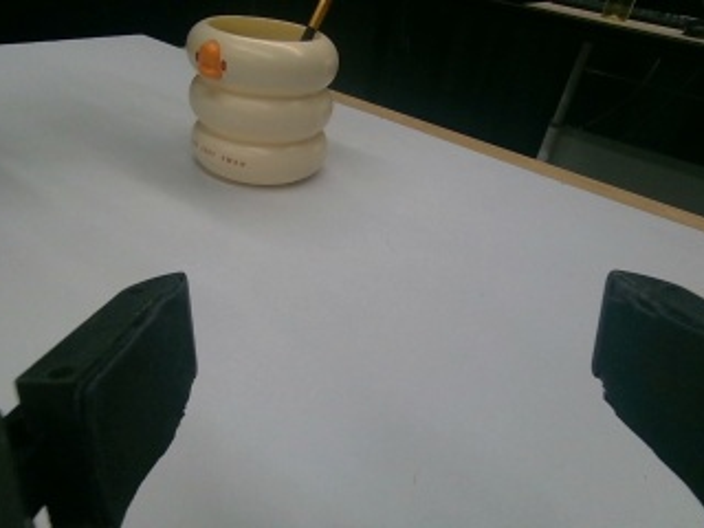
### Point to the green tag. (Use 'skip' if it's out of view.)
skip

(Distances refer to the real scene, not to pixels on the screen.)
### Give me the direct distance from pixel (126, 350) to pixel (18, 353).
The distance from pixel (126, 350) to pixel (18, 353) is 17.2 centimeters.

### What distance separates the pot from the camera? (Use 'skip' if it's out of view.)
Looking through the camera, the pot is about 31.0 centimeters away.

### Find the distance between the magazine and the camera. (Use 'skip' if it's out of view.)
skip

